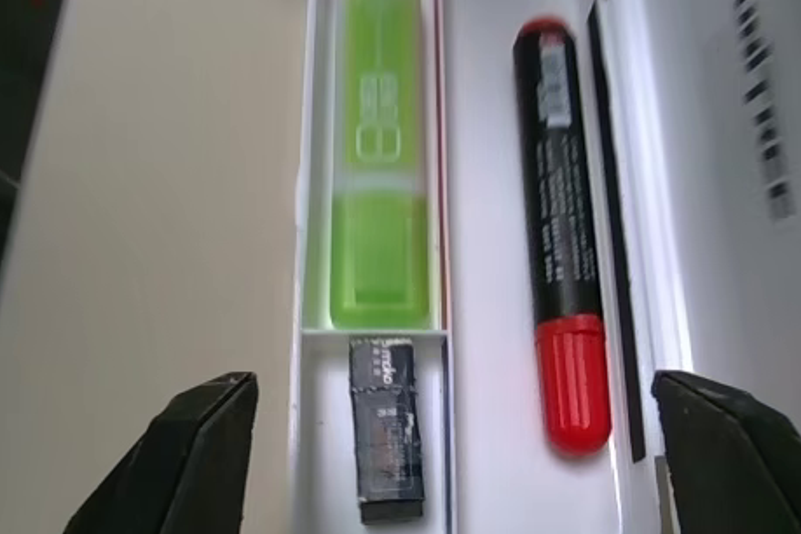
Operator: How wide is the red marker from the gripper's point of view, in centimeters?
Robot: Close to 1.7 cm.
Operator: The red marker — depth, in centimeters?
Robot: 18.5 cm, roughly.
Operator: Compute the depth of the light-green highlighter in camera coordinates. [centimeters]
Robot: Estimated at 18.0 cm.
